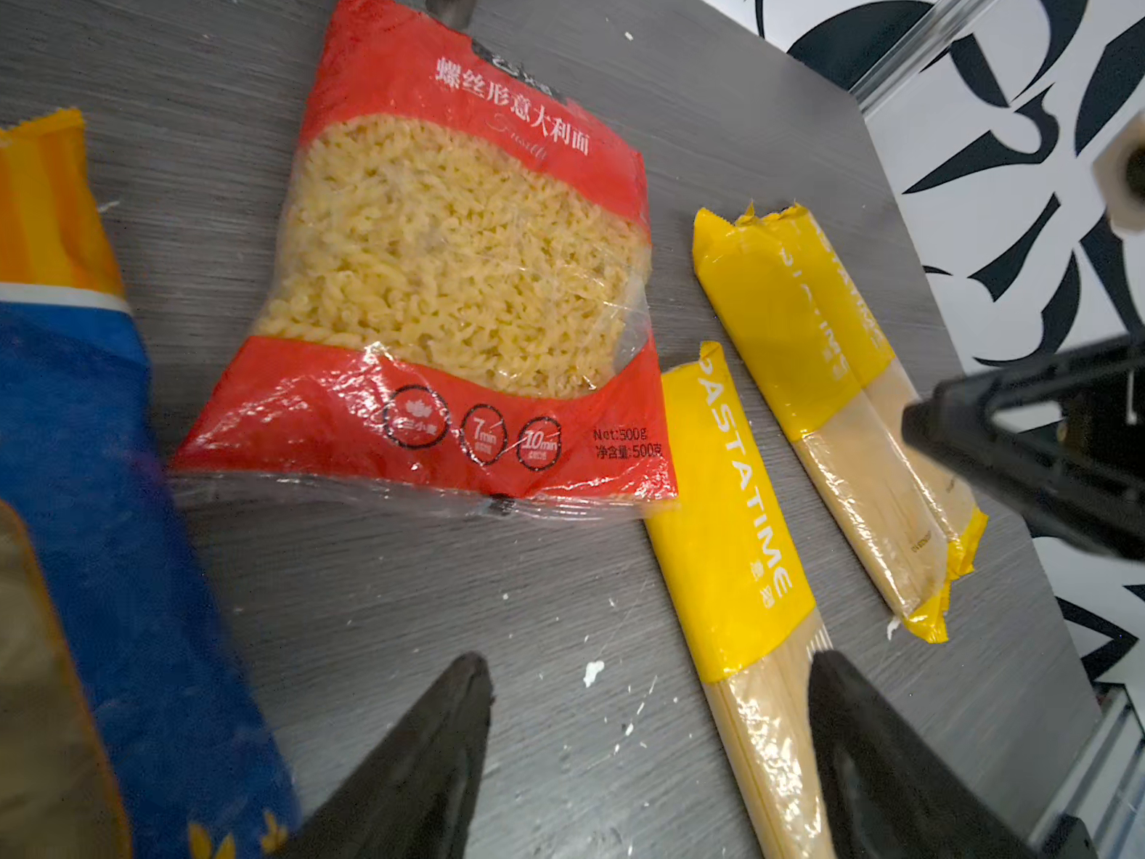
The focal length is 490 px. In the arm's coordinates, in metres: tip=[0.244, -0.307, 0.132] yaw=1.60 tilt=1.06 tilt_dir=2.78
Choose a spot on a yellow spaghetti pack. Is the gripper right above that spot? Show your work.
Yellow spaghetti pack: at (731, 515)
Spot straight below the gripper: (463, 676)
Gap right in the picture ≈ 0.118 m
Gap up in the picture ≈ 0.068 m
Picture right, in the arm's axes = (cos(yaw), sin(yaw)) = (cos(1.60), sin(1.60)) = (-0.029, 1.000)
Picture up, in the arm's axes = (-sin(yaw), cos(yaw)) = (-1.000, -0.029)
Move = gap right * picture right + gap up * picture up = 0.118 * (-0.029, 1.000) + 0.068 * (-1.000, -0.029) = (-0.071, 0.116) m
Target = tip + move = (0.244, -0.307) + (-0.071, 0.116) = (0.173, -0.191) m
Distance to move = sqrt((-0.071)^2 + 0.116^2) = 0.136 m
Lined up (within 0.02 m)? 0.136 >= 0.02, so no
